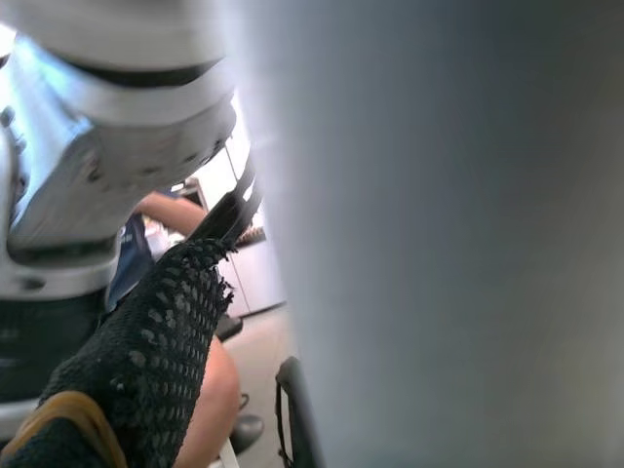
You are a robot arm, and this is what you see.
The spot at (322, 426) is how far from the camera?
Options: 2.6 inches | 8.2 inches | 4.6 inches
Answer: 2.6 inches
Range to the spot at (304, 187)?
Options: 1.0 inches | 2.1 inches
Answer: 2.1 inches
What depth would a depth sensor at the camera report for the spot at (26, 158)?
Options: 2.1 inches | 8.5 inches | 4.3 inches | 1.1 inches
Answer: 4.3 inches
